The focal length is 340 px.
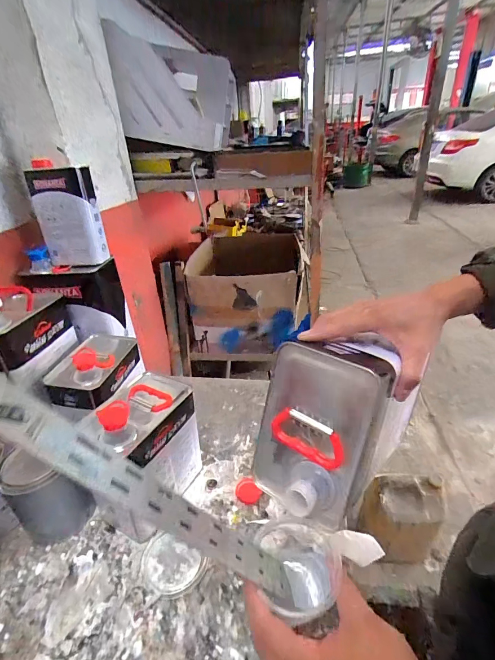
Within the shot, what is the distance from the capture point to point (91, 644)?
16.51 inches

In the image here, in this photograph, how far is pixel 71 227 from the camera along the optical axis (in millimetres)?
668

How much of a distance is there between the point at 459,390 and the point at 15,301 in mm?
1930

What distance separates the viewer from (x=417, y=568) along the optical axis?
46.90 inches

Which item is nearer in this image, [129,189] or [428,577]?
[129,189]

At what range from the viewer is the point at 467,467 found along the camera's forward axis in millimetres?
1630

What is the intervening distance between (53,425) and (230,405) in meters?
0.60

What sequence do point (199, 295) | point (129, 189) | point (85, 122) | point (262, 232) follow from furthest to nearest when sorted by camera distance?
point (262, 232) > point (199, 295) > point (129, 189) > point (85, 122)

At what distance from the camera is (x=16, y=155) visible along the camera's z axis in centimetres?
65.5

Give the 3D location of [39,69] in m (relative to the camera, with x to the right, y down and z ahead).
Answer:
(-0.353, -0.441, 0.578)

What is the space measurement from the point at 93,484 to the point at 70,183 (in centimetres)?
60.7

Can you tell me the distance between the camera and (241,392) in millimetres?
817

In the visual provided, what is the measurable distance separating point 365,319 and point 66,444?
0.30 meters

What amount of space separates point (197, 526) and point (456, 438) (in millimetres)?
1858

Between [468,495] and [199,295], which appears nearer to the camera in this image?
[199,295]

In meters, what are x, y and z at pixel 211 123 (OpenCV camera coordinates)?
(-0.103, -0.582, 0.964)

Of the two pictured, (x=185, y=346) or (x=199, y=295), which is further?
(x=185, y=346)

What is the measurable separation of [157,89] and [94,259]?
1.773 ft

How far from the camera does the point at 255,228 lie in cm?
241.7

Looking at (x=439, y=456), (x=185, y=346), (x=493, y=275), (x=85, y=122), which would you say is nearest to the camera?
(x=493, y=275)

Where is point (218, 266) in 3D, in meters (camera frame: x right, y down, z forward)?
(-0.122, -0.267, 1.437)

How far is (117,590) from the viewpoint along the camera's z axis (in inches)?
18.33

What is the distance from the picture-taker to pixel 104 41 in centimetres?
74.5
